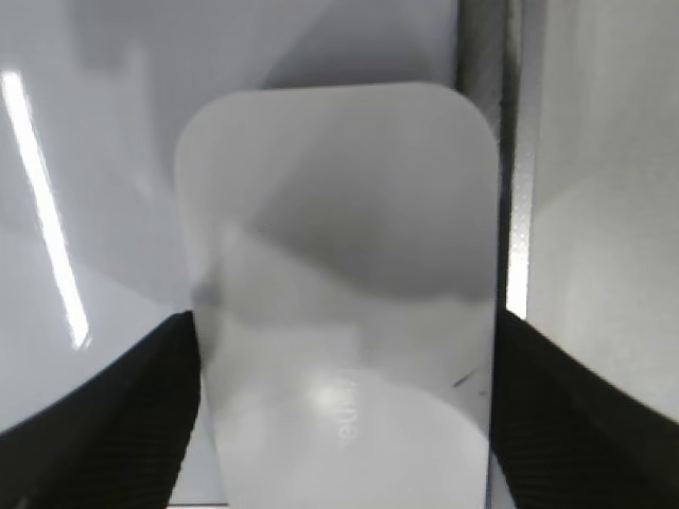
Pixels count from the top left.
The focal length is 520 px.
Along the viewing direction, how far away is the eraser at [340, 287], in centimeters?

10.7 centimeters

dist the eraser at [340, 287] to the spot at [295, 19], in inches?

2.4 inches

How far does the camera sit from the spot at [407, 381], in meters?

0.112 meters

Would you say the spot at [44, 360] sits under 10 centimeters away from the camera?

no

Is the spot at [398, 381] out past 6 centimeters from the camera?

yes

